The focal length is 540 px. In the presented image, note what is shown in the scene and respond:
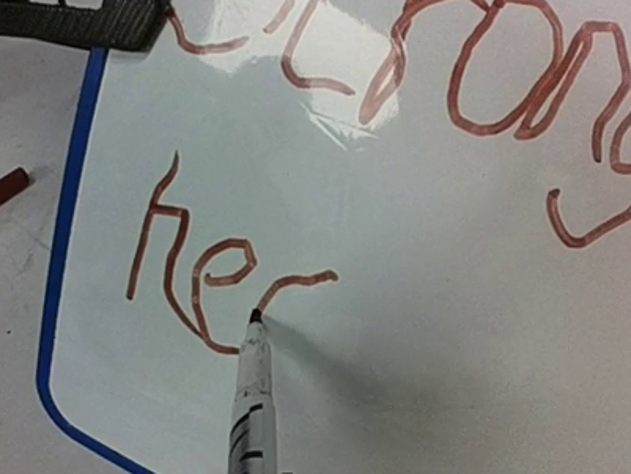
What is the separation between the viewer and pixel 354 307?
0.14 m

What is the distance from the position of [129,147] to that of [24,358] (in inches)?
5.30

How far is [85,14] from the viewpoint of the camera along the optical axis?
0.402 ft

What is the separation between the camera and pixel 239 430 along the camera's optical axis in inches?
4.20

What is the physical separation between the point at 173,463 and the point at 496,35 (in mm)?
161

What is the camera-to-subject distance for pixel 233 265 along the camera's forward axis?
14.4cm

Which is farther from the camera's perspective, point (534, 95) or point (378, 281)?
point (378, 281)

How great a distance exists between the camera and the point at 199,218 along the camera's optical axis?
5.58 inches

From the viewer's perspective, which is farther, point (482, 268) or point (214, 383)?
point (214, 383)

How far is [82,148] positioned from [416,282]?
0.10 m

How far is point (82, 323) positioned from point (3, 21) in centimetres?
9.6

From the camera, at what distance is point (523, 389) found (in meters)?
0.14

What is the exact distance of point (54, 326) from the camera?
16.3 cm

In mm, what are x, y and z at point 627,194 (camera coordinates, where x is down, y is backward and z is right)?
(-10, -117, 75)

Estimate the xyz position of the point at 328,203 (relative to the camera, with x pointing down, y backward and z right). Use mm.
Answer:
(-8, -133, 3)

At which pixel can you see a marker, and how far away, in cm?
[247, 419], 10.8 cm

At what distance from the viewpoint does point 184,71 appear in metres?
0.13
